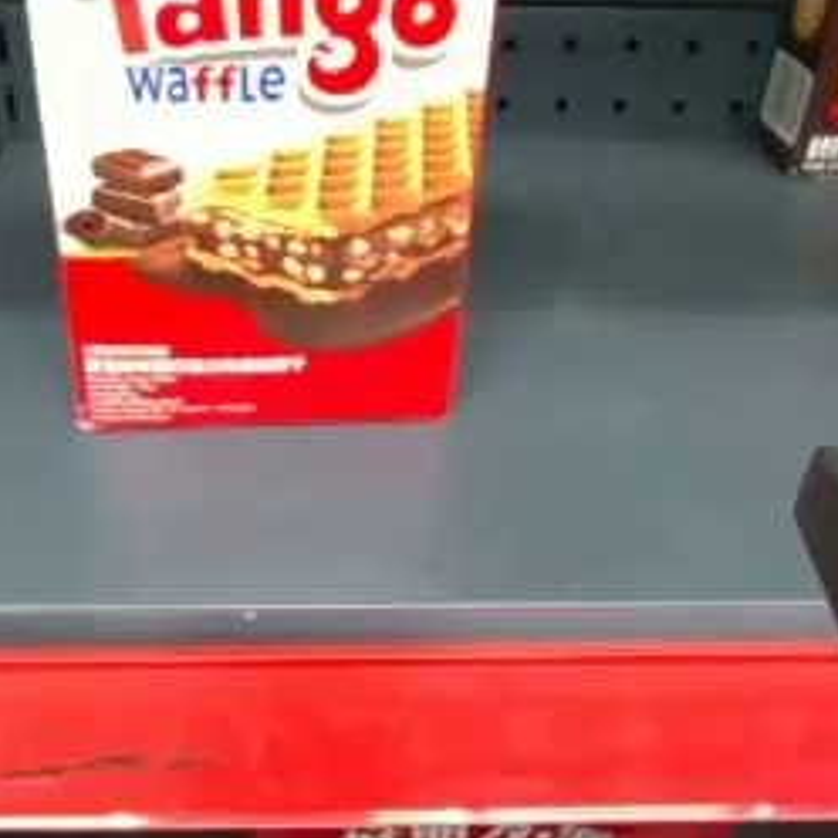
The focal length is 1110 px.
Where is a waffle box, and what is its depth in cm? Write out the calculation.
Position in the image: (258, 157)
Endpoints: (48, 167), (481, 167)
Size in the image = 481 - 48 = 433 px
Physical size ≈ 9.7 cm
Distance from the camera = focal length · physical size / size in the image = 1110 · 9.7 / 433 = 24.9 cm
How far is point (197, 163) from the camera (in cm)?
24.5
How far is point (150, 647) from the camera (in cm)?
24.1
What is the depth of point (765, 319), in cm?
34.6
